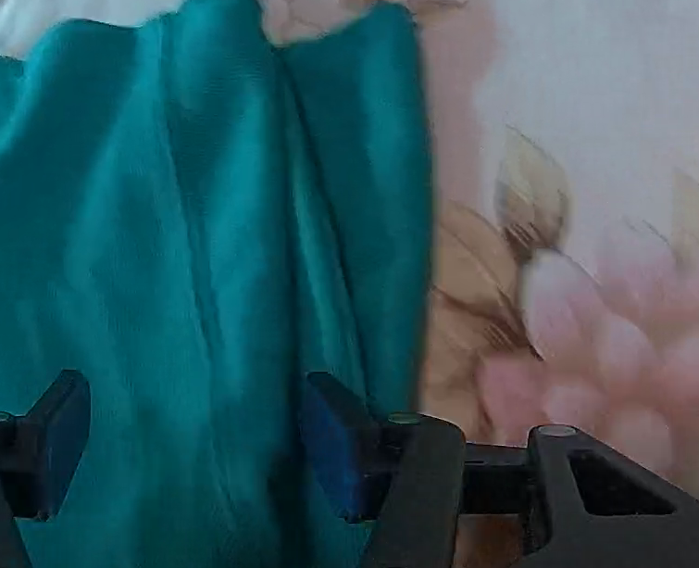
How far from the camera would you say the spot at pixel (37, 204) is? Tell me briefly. Somewhere near 190 mm.
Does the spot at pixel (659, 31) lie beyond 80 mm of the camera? yes
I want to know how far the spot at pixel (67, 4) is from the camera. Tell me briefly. The depth is 328 mm.
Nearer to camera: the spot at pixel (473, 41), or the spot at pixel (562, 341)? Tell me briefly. Should be the spot at pixel (562, 341).
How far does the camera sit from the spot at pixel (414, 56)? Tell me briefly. Around 206 mm.
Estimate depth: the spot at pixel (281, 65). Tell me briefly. Roughly 199 mm.
